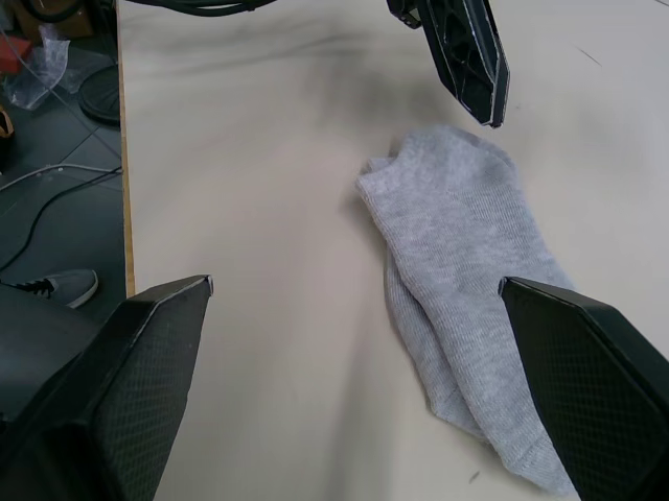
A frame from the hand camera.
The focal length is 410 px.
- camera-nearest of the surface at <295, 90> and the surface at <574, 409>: the surface at <574, 409>
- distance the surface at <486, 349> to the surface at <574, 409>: 89 mm
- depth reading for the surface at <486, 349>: 159 mm
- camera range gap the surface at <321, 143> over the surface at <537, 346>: 161 mm
